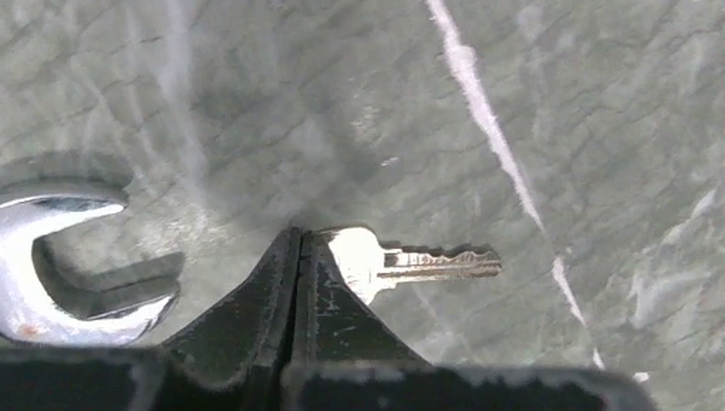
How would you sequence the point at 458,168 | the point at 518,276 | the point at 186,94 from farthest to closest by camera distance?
1. the point at 518,276
2. the point at 458,168
3. the point at 186,94

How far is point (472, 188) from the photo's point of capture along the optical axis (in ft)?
0.50

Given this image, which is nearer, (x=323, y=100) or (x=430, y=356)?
(x=323, y=100)

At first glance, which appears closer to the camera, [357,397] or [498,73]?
[357,397]

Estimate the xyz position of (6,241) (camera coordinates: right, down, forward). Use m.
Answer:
(-0.078, 0.008, 0.130)

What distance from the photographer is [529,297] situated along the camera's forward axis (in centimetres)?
17.5

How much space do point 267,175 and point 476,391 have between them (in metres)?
0.11

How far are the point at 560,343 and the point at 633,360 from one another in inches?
1.08

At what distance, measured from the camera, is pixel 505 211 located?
0.16 m

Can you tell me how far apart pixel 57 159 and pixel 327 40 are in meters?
0.06

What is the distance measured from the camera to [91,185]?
5.11 inches

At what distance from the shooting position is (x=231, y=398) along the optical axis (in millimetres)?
43

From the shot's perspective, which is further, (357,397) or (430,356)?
(430,356)

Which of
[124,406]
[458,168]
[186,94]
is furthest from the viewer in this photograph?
[458,168]

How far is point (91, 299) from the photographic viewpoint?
0.15m

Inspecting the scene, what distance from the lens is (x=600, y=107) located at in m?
0.14

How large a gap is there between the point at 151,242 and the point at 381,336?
8.1 cm

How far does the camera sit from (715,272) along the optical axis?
0.594 feet

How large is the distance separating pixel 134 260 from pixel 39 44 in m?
0.06

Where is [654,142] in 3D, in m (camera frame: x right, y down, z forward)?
(0.071, -0.016, 0.153)

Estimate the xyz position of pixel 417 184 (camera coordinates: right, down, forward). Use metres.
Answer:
(0.013, -0.005, 0.149)

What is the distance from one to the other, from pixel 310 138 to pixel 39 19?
0.06 metres

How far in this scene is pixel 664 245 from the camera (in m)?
0.17
